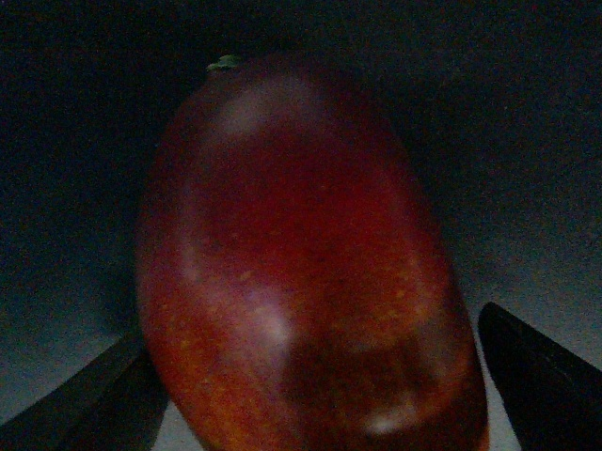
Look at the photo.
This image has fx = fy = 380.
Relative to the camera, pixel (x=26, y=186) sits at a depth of 98mm.
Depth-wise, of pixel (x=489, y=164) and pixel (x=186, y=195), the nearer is pixel (x=186, y=195).
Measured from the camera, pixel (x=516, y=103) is 108mm away.
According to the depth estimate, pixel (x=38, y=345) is 102mm from the camera.
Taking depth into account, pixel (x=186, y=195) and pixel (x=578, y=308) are 122mm apart.
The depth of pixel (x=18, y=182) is 98mm.
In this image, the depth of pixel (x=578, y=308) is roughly 116mm.
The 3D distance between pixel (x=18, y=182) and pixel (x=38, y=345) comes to 45mm.
